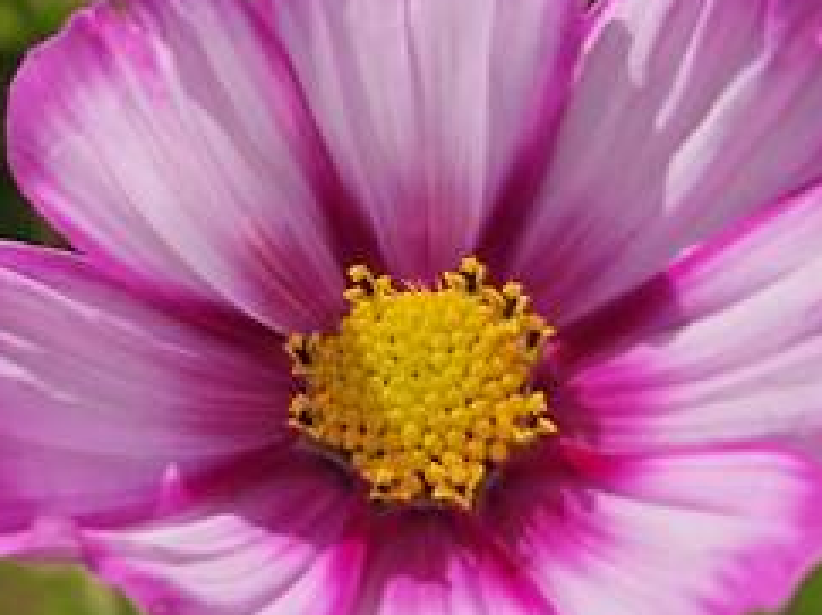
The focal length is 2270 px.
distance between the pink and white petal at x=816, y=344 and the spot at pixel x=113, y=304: 5 cm
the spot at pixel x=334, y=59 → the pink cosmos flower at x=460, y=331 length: 2 cm
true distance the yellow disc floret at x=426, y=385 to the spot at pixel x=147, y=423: 2 cm
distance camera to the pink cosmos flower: 16 cm
